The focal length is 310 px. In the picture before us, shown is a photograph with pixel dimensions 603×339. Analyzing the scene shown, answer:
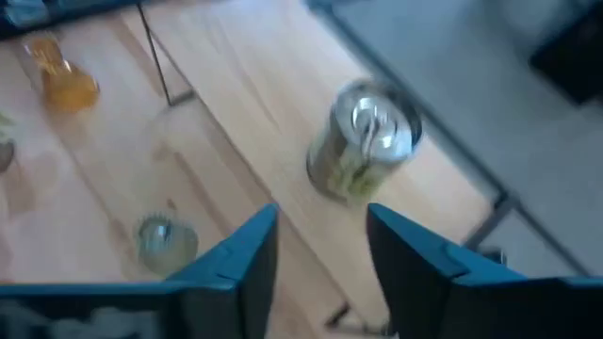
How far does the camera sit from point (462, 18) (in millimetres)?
2173

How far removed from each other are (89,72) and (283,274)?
0.427m

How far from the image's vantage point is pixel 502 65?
6.635ft

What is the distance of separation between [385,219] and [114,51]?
1.861 ft

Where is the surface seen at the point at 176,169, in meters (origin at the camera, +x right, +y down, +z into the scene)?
(-0.176, -0.001, 0.434)

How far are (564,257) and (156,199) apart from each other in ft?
6.059

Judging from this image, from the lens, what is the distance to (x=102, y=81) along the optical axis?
18.56 inches

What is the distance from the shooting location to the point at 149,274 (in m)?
0.371

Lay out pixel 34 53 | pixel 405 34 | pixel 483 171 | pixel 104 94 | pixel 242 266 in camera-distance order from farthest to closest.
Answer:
1. pixel 405 34
2. pixel 483 171
3. pixel 104 94
4. pixel 34 53
5. pixel 242 266

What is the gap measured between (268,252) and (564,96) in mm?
2658

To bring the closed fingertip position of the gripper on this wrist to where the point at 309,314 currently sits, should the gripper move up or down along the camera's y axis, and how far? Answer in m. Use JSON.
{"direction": "down", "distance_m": 0.164}

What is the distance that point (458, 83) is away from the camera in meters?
1.868

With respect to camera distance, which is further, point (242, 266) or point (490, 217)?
point (490, 217)

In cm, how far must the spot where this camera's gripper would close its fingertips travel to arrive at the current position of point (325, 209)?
18.5

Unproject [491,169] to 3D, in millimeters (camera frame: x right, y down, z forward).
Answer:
(1016, -7, 1620)

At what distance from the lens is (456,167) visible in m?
0.348

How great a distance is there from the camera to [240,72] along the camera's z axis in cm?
34.4

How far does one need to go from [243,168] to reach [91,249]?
0.703 ft

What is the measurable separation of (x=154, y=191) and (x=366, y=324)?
12.44 inches

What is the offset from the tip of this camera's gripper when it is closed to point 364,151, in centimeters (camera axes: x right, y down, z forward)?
(3.6, -3.3, 11.6)

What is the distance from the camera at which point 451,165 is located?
1.140 ft

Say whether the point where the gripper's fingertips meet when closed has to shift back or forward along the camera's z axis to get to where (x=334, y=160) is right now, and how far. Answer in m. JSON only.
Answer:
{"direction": "forward", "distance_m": 0.145}

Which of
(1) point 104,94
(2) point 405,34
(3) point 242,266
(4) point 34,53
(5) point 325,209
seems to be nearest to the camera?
(3) point 242,266

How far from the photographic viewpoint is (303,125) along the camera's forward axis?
0.329m

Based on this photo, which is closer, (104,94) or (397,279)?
(397,279)

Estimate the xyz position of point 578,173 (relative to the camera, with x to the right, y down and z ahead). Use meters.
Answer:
(1.577, 0.019, 1.724)
